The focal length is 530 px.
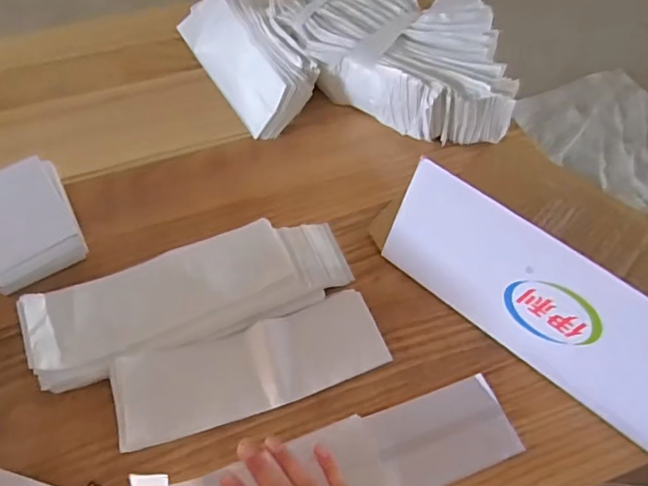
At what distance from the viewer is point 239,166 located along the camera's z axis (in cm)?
65.1

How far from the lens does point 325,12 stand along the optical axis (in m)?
0.659

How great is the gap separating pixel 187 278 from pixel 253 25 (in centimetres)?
34.4

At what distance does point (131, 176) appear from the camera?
62.5 cm

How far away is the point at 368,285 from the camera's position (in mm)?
554

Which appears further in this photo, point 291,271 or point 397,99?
point 397,99

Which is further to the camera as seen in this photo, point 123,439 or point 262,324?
point 262,324

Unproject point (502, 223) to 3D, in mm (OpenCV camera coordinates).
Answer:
(153, -16, 456)

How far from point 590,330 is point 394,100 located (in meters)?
0.321

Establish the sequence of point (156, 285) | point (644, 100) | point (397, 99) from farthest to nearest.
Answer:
point (644, 100) > point (397, 99) > point (156, 285)

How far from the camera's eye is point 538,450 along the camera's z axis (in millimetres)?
462

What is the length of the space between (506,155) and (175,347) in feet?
1.449

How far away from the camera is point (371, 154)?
2.180ft

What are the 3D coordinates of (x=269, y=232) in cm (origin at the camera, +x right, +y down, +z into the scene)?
(-5.7, -1.0, 55.4)

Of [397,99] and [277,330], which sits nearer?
[277,330]

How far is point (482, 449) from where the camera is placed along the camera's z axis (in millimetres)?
465

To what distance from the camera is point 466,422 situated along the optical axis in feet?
1.572

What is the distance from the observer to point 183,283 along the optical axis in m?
0.532

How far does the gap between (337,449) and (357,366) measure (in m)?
0.077

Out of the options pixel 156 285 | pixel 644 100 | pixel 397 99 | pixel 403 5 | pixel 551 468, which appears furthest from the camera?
pixel 644 100

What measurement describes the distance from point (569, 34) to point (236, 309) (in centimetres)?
178.3

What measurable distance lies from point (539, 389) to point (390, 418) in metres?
0.145

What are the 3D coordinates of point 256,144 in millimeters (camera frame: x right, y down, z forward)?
(-83, -122, 660)
